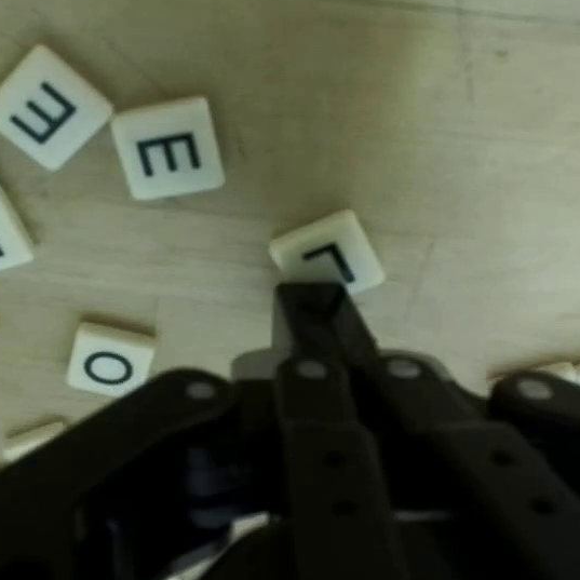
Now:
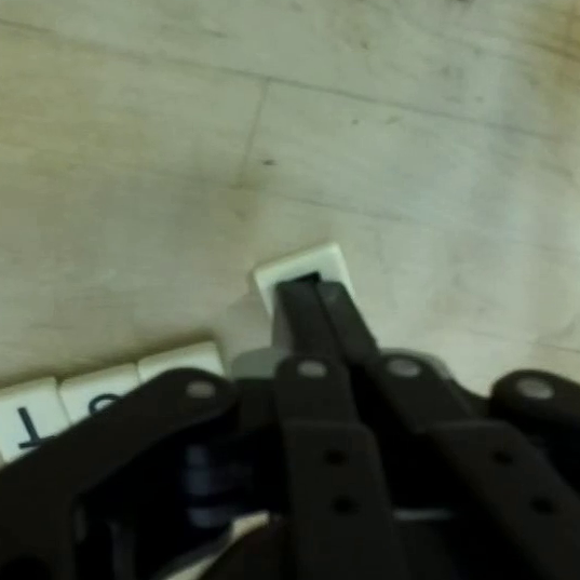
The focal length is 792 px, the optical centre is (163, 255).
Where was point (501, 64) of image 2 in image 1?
out of view
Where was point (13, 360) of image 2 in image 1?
[529, 347]
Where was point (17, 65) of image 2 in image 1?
out of view
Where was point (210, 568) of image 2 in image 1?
on the gripper
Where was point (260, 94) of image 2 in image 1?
out of view
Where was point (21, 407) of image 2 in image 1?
hidden
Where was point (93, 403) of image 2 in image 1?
out of view
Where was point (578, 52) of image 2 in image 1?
out of view
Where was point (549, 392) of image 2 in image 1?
on the gripper
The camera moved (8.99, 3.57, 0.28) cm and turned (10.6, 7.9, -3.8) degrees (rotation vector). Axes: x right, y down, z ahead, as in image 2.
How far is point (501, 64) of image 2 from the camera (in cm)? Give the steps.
In image 1: out of view, so can't triangulate
Estimated depth ~ 15.3 cm
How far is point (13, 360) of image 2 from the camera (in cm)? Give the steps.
In image 1: (529, 347)
Lens distortion: small
Without the rotation = (529, 347) rotated by (-10.6, -7.9, 3.8) degrees = (404, 512)
Shift in x = 404 - 13 = 391 px
Pixels from centre = 404 - 163 = 241 px
Depth = (focal length * move right - pixels from centre * move ahead) / shift = (792 * 8.99 - 241 * 0.28) / 391 = (7120.08 - 67.48) / 391 = 7052.6 / 391 = 18.0 cm
